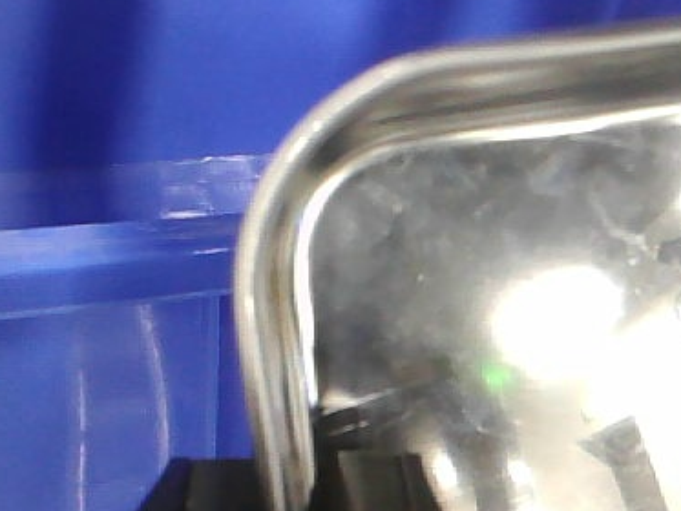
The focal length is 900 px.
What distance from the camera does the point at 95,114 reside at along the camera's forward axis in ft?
1.76

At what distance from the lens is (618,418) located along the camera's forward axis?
159 mm

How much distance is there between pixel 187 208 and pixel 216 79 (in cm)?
8.1

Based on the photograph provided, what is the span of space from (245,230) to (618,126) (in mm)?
63

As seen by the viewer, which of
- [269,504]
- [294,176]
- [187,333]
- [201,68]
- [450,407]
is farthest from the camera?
[201,68]

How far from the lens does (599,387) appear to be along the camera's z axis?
0.16 meters

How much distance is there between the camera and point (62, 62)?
50.9 centimetres

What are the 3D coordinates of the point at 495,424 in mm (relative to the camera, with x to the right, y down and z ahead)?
(25, 28, 150)

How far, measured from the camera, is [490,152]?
14.2 cm

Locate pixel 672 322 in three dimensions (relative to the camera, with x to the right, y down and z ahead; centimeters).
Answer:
(5.7, 1.1, 16.1)

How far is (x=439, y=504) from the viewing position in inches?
4.07

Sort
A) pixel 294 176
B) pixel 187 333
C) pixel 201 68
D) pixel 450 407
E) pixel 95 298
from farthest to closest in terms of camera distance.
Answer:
pixel 201 68 > pixel 187 333 > pixel 95 298 > pixel 450 407 > pixel 294 176

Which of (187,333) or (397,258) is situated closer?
(397,258)

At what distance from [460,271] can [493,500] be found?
0.126 feet

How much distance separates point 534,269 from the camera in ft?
0.49

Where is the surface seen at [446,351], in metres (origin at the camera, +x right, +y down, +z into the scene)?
(0.017, 0.015, 0.146)

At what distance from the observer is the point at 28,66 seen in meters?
0.50

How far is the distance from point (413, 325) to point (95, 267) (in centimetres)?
8.5

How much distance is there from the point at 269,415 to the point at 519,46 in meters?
0.06

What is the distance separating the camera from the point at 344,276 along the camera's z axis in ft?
0.45

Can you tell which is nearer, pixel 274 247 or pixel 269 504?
pixel 269 504

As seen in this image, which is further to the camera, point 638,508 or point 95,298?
point 95,298

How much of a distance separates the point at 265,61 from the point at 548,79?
0.43m
